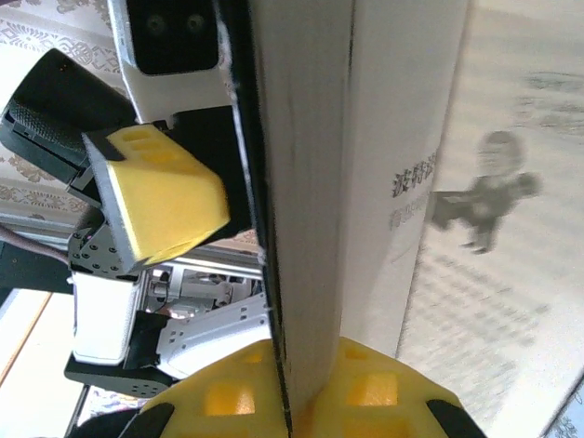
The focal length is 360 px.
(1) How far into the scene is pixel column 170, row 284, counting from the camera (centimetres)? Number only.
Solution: 76.0
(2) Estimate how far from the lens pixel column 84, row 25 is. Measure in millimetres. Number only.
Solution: 505
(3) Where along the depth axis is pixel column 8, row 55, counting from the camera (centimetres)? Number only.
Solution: 51.6
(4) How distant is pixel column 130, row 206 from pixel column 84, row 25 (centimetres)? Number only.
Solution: 53.3
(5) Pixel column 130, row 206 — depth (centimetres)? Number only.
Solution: 11.2
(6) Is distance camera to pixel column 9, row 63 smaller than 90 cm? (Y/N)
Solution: Y
